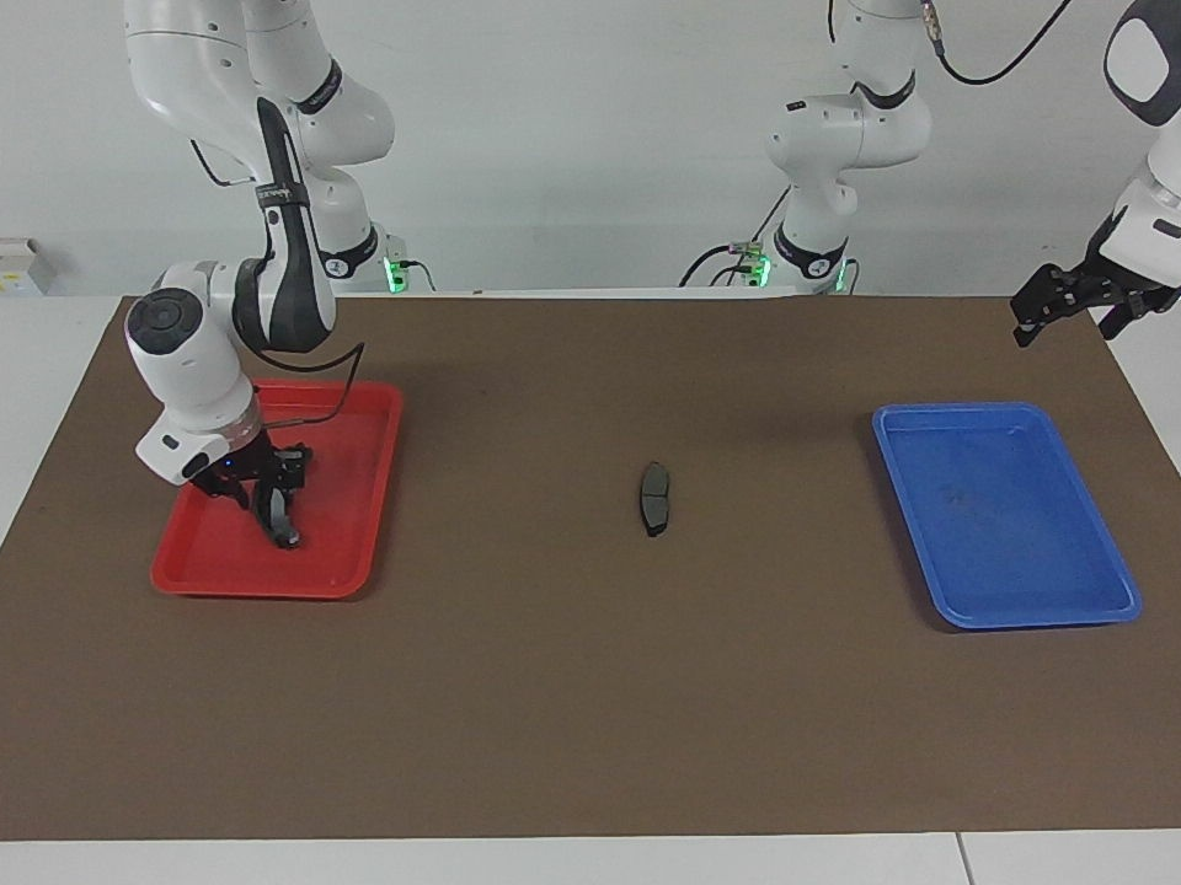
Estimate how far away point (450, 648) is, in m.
0.898
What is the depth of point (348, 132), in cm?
108.9
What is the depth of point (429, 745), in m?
0.832
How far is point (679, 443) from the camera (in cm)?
108.1
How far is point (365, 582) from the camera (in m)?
0.933
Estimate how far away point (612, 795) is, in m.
0.805
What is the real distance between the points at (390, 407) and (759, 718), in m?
0.641
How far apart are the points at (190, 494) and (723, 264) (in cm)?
98.5
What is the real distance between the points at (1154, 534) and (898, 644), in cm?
41.9
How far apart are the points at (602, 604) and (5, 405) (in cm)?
91.3
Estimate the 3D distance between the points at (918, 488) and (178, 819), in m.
0.972
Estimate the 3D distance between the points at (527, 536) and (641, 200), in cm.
113.4
